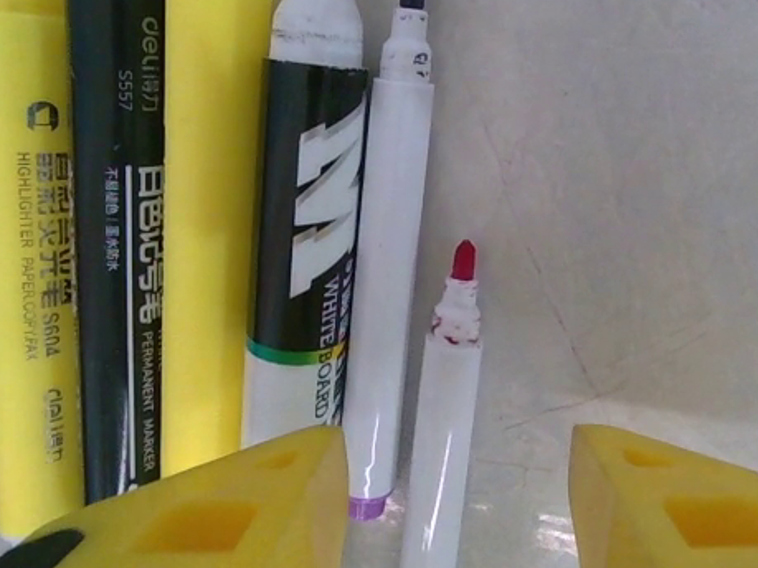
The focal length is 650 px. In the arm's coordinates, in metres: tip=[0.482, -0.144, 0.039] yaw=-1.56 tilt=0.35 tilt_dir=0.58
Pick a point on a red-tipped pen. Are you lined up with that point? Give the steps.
Red-tipped pen: pixel (450, 387)
Going straight down, the gripper lands at: (472, 420)
Offset right in the picture ≈ -0.004 m
Offset up in the picture ≈ 0.005 m
Picture right, in the arm's axes = (cos(yaw), sin(yaw)) = (cos(-1.56), sin(-1.56)) = (0.011, -1.000)
Picture up, in the arm's axes = (-sin(yaw), cos(yaw)) = (1.000, 0.011)
Move = offset right × picture right + offset up × picture up = -0.004 × (0.011, -1.000) + 0.005 × (1.000, 0.011) = (0.005, 0.004) m
Goal = tip + move = (0.482, -0.144) + (0.005, 0.004) = (0.487, -0.140) m
Length of the move = √(0.005² + 0.004²) = 0.006 m
Lined up (within 0.02 m)? 0.006 < 0.02, so yes
